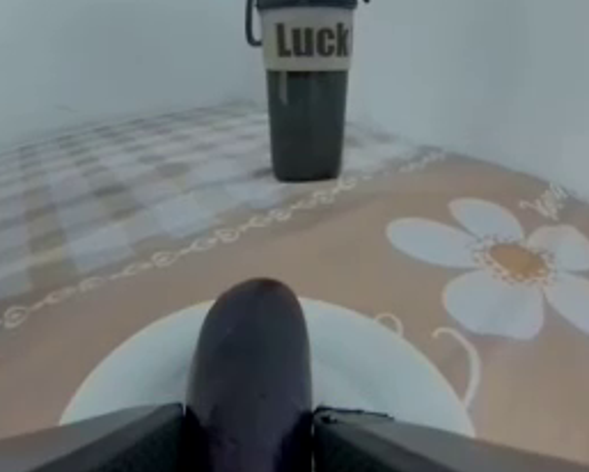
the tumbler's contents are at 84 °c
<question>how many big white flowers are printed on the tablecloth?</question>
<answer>one</answer>
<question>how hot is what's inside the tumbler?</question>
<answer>it's at 84 °c.</answer>
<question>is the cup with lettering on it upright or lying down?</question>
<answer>upright</answer>
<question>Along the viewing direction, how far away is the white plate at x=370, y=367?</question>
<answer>~148 mm</answer>
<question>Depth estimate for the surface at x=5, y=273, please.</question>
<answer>~207 mm</answer>
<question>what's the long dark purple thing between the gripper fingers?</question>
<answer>an eggplant</answer>
